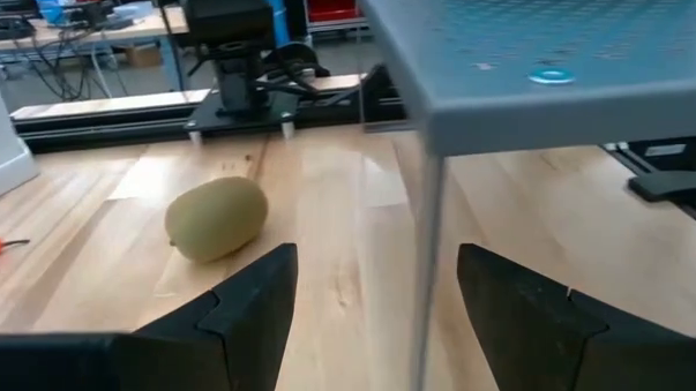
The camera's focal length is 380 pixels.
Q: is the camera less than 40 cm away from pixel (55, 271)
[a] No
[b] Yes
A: [b]
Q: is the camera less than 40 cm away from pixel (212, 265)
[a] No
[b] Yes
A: [b]
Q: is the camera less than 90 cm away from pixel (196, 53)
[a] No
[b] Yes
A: [b]
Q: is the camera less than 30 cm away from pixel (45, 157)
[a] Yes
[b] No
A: [b]
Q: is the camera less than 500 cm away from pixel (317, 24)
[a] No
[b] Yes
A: [b]
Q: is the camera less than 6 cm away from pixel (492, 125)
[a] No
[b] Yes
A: [a]
